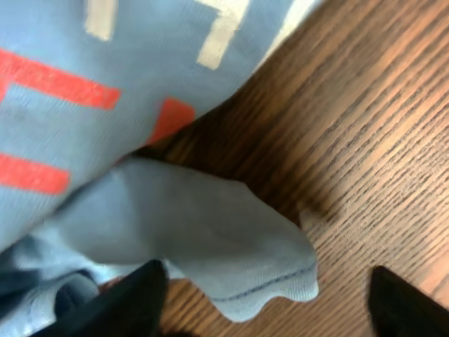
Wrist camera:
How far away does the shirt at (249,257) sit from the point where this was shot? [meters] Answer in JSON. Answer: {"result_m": 0.10}
